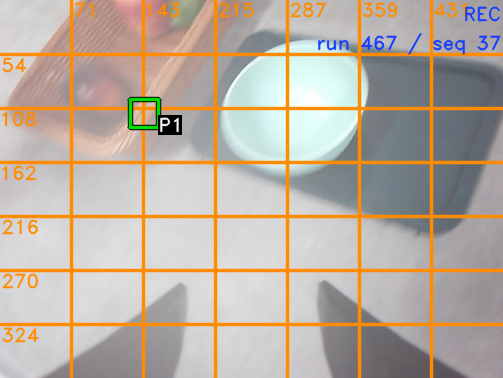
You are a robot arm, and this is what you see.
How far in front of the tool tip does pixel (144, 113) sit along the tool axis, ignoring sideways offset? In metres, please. 0.268
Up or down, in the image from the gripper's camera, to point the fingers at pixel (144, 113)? up
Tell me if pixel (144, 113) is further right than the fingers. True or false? False.
